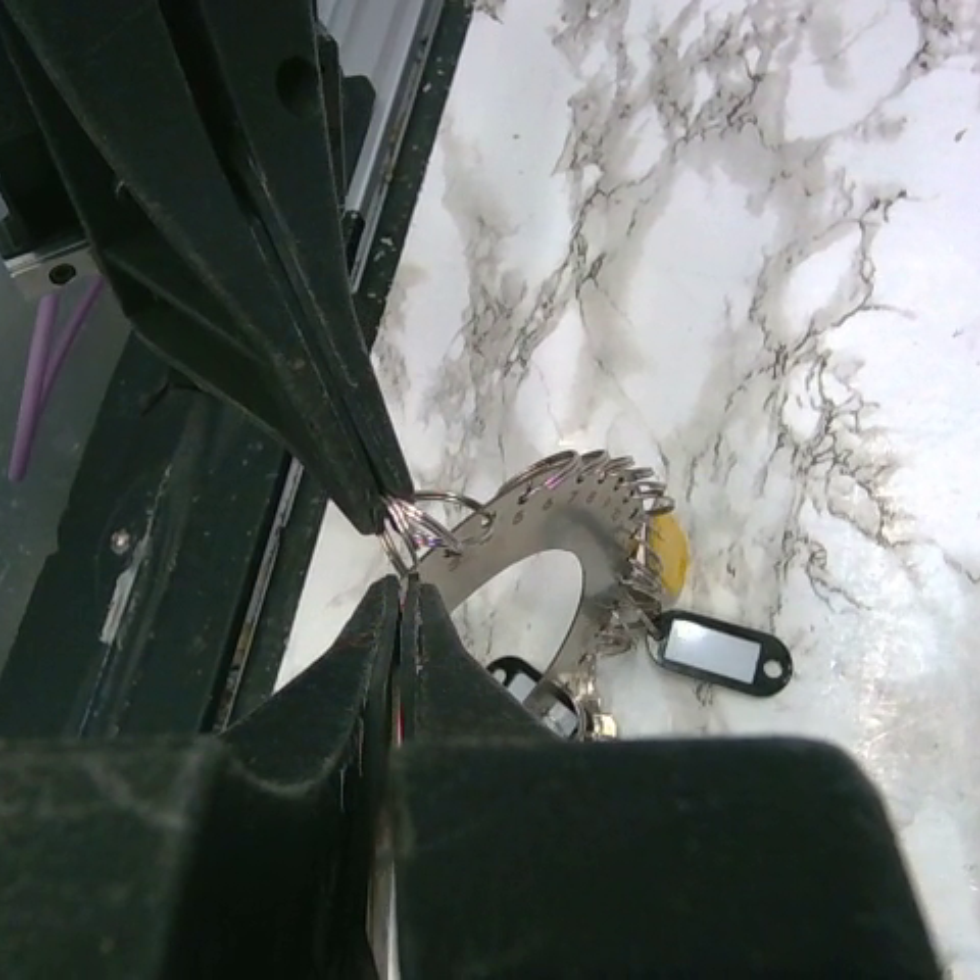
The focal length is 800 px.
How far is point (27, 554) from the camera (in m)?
0.42
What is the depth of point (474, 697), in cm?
9.2
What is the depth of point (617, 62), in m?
0.40
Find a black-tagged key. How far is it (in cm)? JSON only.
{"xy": [715, 652], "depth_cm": 27.8}
